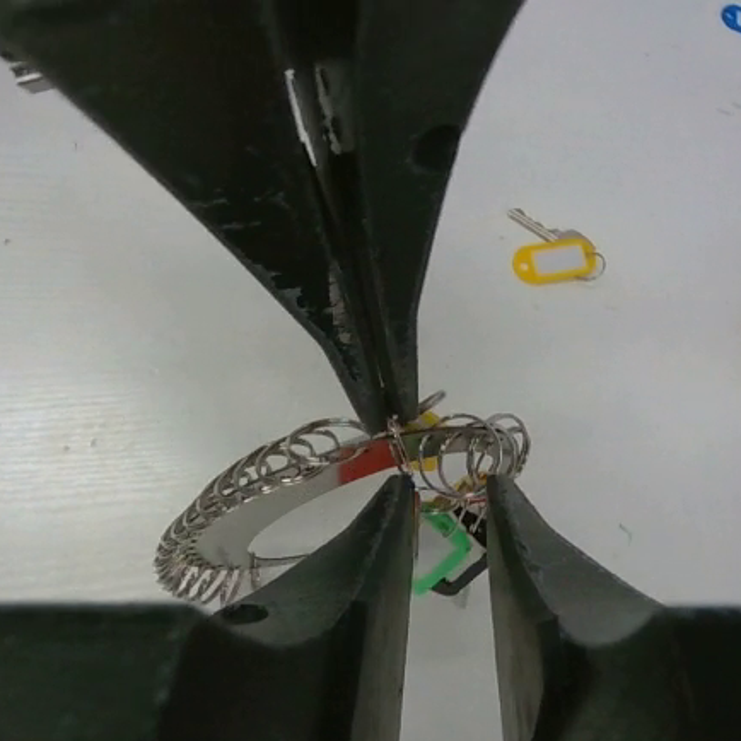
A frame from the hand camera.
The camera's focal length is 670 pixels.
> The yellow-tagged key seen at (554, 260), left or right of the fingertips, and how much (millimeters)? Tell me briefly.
Around 54 millimetres to the right.
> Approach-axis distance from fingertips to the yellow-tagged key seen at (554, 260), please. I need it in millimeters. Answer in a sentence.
It's 209 millimetres.
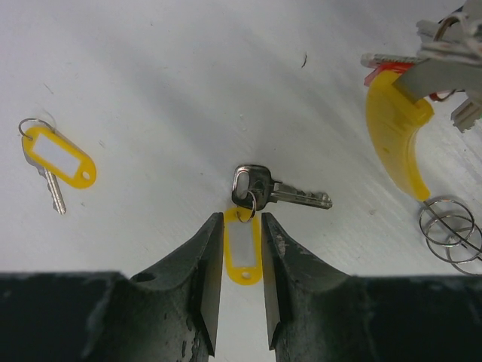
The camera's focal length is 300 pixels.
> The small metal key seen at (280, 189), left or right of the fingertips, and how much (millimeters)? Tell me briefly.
Around 20 millimetres to the right.
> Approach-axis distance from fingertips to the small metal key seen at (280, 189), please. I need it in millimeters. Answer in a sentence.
It's 13 millimetres.
